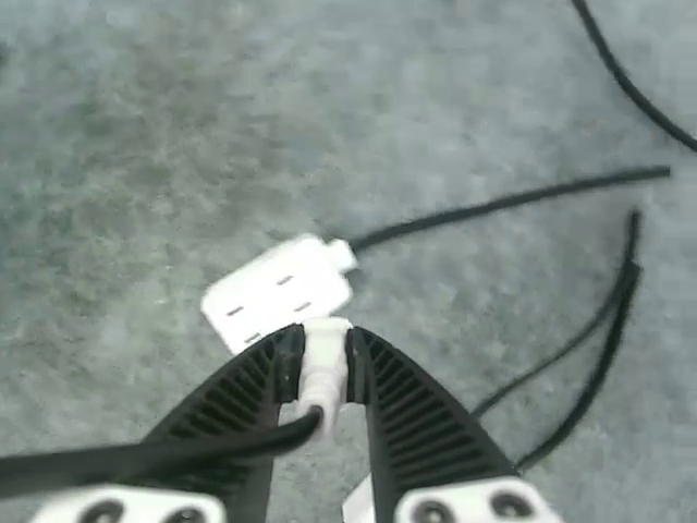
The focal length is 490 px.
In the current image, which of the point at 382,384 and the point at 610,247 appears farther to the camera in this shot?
the point at 610,247

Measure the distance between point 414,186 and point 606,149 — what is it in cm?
8.1

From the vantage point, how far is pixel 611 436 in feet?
0.758

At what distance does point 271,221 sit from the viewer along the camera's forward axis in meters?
0.190

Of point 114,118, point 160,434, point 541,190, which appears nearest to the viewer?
point 160,434

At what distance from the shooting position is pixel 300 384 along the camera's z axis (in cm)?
11.1

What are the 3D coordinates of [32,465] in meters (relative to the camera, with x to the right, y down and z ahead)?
(-0.042, 0.026, 0.063)

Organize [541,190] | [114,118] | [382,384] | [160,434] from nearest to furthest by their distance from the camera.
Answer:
[160,434]
[382,384]
[114,118]
[541,190]

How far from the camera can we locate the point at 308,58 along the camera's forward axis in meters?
0.180

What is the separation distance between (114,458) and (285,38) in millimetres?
153

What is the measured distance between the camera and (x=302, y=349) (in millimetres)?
116

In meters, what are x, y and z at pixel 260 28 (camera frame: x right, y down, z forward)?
(-0.035, -0.083, 0.176)

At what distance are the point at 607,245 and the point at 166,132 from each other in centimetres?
18.3

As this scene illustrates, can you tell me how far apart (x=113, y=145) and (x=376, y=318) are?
11.8 cm

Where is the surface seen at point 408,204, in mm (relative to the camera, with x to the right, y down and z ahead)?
(20, -23, 195)

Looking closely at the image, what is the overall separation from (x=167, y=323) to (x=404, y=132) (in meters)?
0.118

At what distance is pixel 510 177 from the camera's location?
199mm

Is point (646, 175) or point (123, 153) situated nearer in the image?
point (123, 153)

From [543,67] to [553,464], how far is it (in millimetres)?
176

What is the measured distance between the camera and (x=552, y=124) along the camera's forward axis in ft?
0.647

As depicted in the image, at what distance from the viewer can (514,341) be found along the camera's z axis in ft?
0.702

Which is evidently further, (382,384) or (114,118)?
(114,118)

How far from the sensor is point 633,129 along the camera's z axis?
0.202 metres
